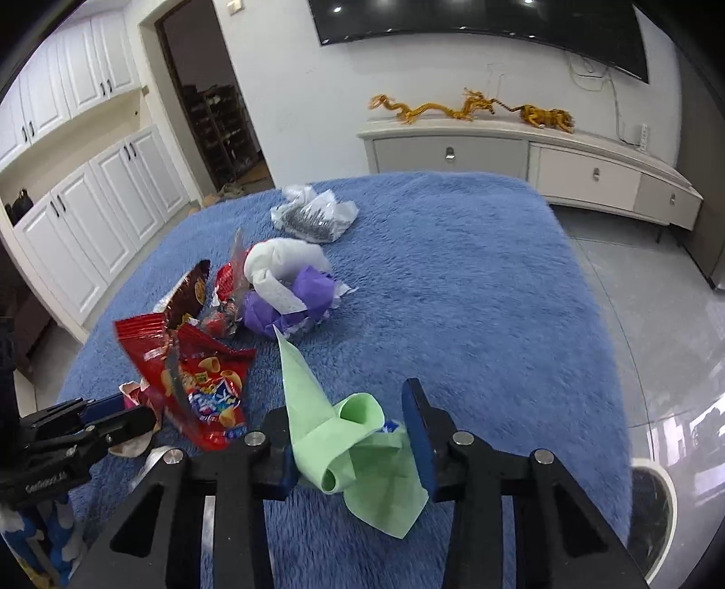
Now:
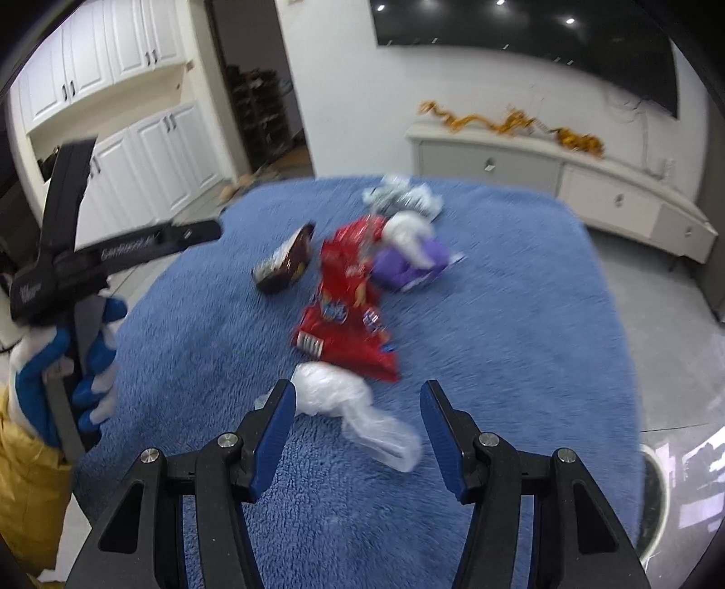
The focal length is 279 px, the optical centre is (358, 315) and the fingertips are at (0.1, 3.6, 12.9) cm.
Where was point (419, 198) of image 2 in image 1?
[320, 209]
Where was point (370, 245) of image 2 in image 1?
[239, 283]
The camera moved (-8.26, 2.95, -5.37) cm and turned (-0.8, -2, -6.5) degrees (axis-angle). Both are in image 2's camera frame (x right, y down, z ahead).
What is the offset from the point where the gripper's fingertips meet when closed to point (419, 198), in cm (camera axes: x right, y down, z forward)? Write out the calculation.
Match in image 1: (320, 209)
Lens distortion: too large to triangulate
Estimated depth ≈ 28.5 cm
Right of the camera ≈ 6.9 cm
Down from the camera ≈ -13.0 cm
From the fingertips = (right, down, depth) − fingertips = (6.9, -13.0, 28.5) − (0.1, 3.6, 12.9) = (6.8, -16.6, 15.6) cm
If I closed now, would that point be between the fingertips? no
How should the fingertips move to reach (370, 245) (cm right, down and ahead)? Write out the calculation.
Match in image 1: (239, 283)
Lens distortion: small
Without the rotation = (239, 283) rotated by (0.8, 2, 6.5) degrees = (255, 267)
Shift in x = 255 − 370 = -115 px
Pixels from centre = 255 − 358 = -103 px
Depth = (focal length × move right − pixels from centre × move ahead) / shift = (279 × (-8.26) − (-103) × (-5.37)) / (-115) = (-2304.54 − 553.11) / (-115) = -2857.65 / (-115) = 24.8 cm
Right of the camera ≈ 1.1 cm
Down from the camera ≈ -6.4 cm
From the fingertips = (right, down, depth) − fingertips = (1.1, -6.4, 24.8) − (0.1, 3.6, 12.9) = (1.0, -10.0, 11.9) cm
If I closed now, would that point be between the fingertips? no
